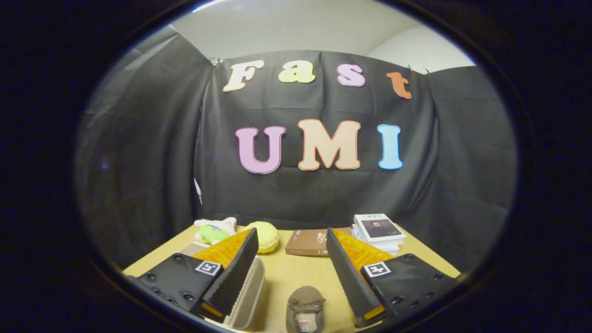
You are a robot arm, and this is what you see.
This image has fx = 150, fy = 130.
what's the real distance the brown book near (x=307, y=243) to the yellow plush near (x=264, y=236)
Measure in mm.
approximately 166 mm
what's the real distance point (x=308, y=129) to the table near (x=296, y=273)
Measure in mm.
approximately 824 mm
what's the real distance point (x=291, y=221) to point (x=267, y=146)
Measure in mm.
approximately 551 mm
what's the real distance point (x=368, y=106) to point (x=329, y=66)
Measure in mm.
approximately 455 mm
